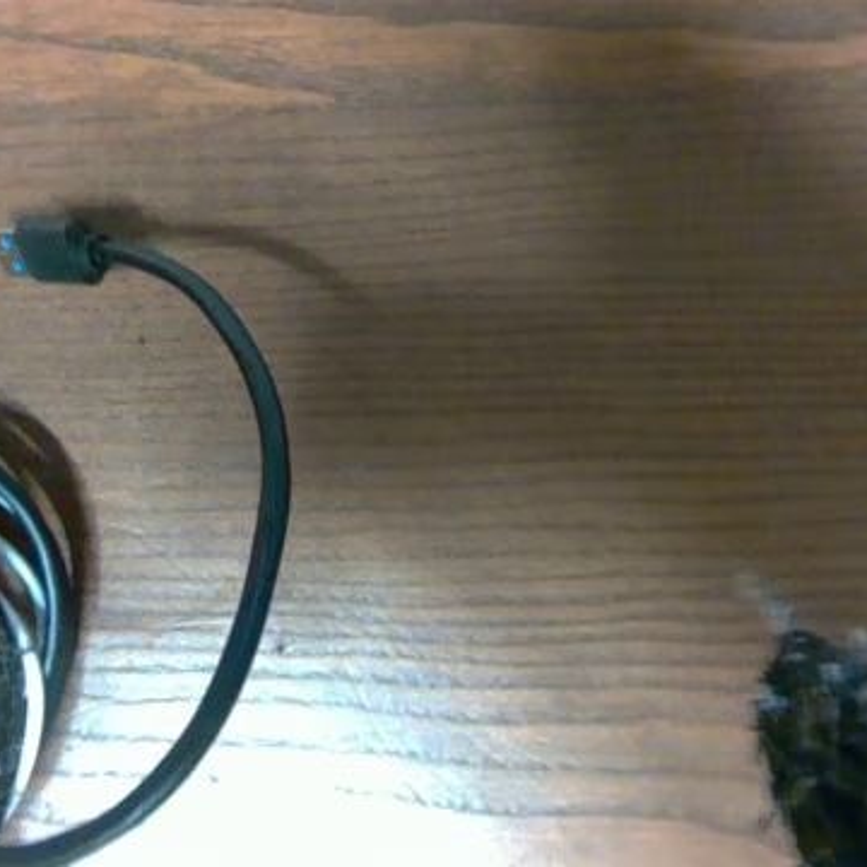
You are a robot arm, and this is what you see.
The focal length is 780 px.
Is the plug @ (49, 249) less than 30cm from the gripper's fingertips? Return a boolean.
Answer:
true
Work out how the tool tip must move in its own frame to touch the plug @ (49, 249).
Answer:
left 7.4cm, up 3.4cm and forward 11.0cm
